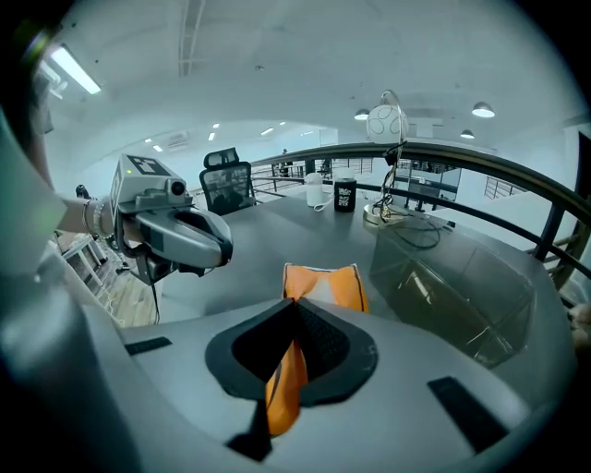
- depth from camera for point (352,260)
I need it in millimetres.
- approx. 270 millimeters
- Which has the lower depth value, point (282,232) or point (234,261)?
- point (234,261)
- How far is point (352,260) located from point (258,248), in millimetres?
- approx. 220 millimeters
